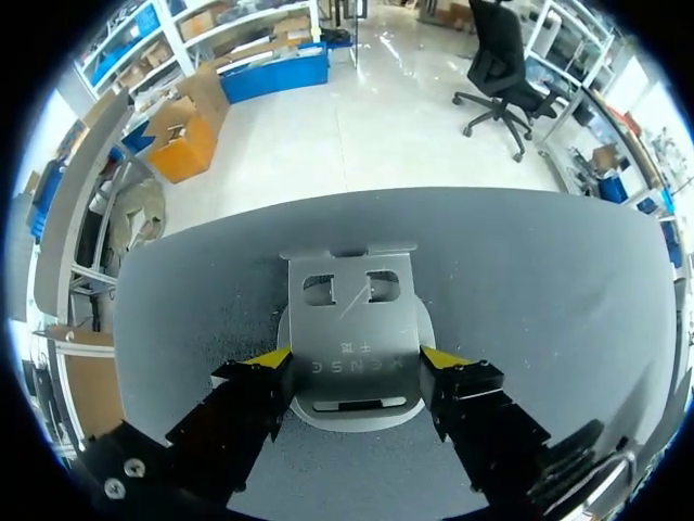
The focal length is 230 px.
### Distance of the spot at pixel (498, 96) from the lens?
About 83.1cm.

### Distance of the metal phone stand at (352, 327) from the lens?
About 9.7cm.

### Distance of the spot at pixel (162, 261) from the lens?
About 13.2cm.

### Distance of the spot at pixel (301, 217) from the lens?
About 13.9cm.

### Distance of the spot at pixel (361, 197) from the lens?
About 14.3cm.

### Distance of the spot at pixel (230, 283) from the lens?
About 12.7cm.

